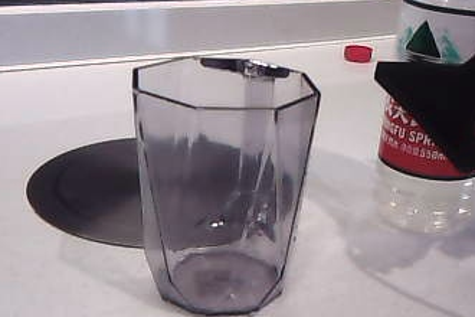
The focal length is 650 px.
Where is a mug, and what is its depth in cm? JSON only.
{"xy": [225, 183], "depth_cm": 27.0}
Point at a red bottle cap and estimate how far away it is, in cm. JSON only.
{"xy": [357, 54], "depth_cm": 75.6}
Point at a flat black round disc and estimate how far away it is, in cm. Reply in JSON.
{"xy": [89, 190], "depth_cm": 40.6}
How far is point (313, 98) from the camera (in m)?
0.269
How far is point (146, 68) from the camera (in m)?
0.281
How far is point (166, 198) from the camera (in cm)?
27.4
